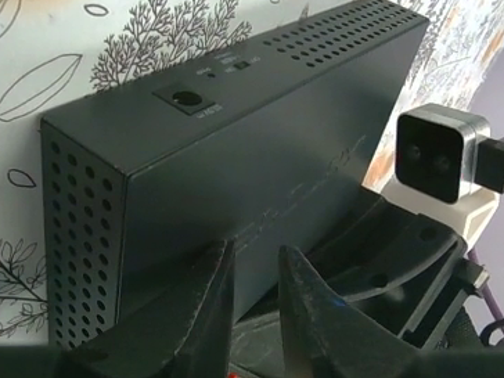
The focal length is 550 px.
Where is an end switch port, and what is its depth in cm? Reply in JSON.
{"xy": [176, 94], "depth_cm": 12.2}
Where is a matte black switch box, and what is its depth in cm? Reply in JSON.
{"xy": [212, 148], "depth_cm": 11.8}
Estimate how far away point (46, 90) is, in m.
0.10
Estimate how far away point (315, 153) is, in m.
0.18
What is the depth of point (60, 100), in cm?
10.8
